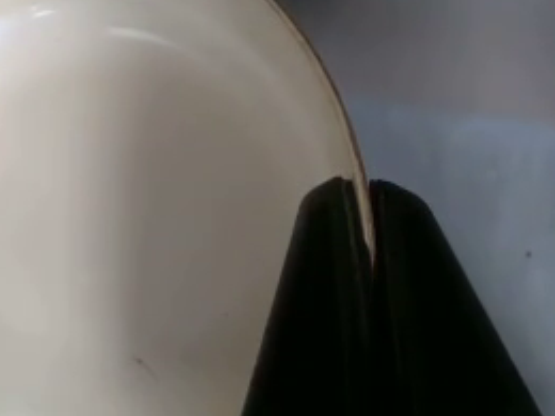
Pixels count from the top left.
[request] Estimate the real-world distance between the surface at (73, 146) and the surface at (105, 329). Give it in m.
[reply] 0.042 m.
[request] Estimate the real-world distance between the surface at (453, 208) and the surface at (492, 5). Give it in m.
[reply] 0.216 m.
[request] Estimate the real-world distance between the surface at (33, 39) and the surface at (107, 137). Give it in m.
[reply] 0.028 m.
